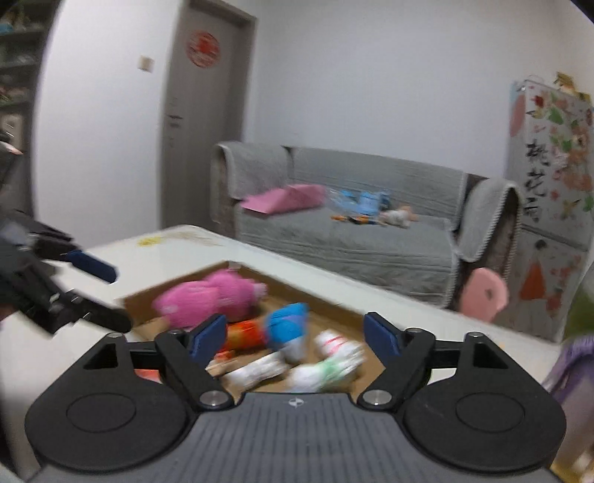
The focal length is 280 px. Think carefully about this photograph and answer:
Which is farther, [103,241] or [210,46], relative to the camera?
[210,46]

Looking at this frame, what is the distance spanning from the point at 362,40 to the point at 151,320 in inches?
80.81

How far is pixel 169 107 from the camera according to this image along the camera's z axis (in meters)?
1.516

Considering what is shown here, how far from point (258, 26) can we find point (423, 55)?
144.0 centimetres

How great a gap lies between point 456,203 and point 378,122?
73.3 centimetres

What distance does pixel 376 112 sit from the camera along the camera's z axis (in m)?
1.608

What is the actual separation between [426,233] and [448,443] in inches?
52.86

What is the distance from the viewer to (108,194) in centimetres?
133.6

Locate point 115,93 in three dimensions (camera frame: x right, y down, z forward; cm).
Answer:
(-103.8, -91.8, 113.7)

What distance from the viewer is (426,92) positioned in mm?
1397

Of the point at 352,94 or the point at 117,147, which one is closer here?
the point at 117,147

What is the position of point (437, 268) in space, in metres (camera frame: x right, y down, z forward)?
(0.568, 0.061, 1.015)

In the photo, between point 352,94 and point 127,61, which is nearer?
point 127,61

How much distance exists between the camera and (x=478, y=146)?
1.328 meters

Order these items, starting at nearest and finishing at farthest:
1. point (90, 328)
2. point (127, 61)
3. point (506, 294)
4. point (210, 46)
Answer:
point (90, 328)
point (506, 294)
point (127, 61)
point (210, 46)

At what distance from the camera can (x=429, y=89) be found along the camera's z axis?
1378 millimetres

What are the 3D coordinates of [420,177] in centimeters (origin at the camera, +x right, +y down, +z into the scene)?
(72.9, -45.2, 147.4)

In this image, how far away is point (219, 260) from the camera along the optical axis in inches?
24.51

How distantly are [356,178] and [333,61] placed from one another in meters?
0.922

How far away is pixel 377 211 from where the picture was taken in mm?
1511

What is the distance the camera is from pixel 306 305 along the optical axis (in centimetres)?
42.0

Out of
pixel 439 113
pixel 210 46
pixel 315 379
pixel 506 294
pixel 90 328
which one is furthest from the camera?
pixel 210 46

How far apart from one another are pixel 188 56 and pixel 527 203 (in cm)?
225.9
